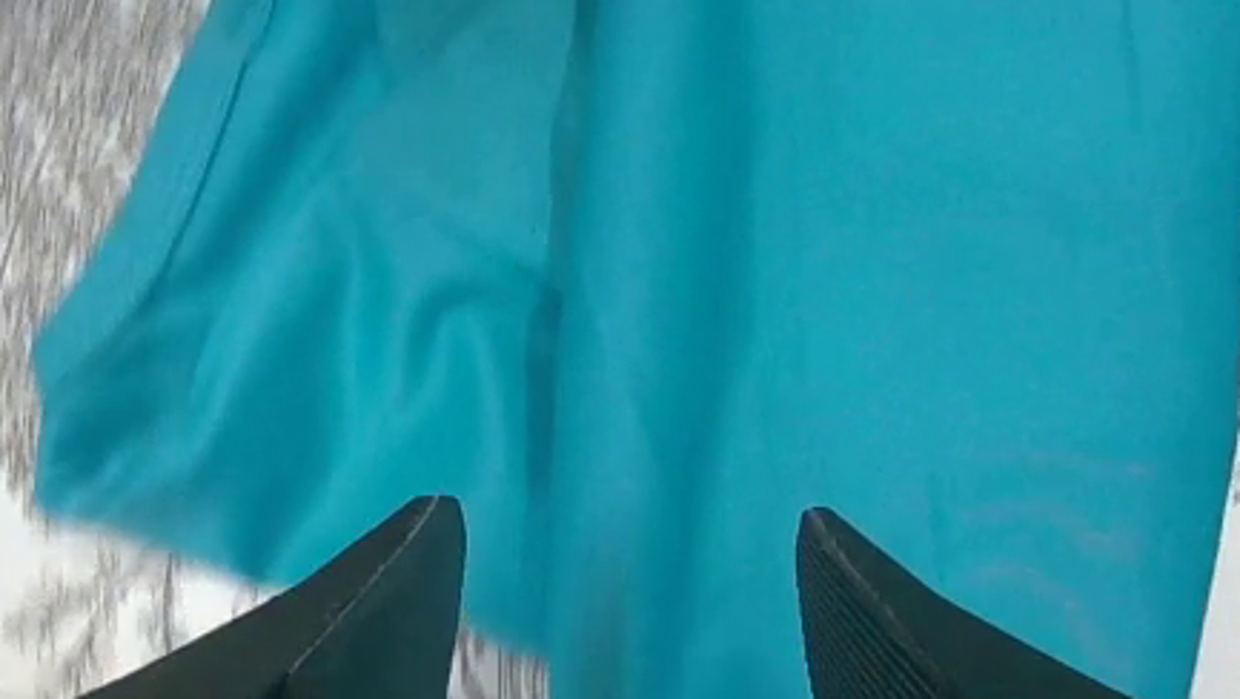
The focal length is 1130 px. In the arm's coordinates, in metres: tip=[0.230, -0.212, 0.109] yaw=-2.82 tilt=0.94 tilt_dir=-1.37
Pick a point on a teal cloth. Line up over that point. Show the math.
Teal cloth: pixel (720, 107)
Spot straight below the gripper: (569, 502)
Error right in the picture ≈ 0.029 m
Error up in the picture ≈ 0.078 m
Picture right, in the arm's axes = (cos(yaw), sin(yaw)) = (cos(-2.82), sin(-2.82)) = (-0.949, -0.316)
Picture up, in the arm's axes = (-sin(yaw), cos(yaw)) = (0.316, -0.949)
Move = error right * picture right + error up * picture up = 0.029 * (-0.949, -0.316) + 0.078 * (0.316, -0.949) = (-0.003, -0.083) m
Target = tip + move = (0.230, -0.212) + (-0.003, -0.083) = (0.227, -0.295) m
Distance to move = sqrt((-0.003)^2 + (-0.083)^2) = 0.083 m
Lined up before moving (within 0.02 m)? 0.083 >= 0.02, so no
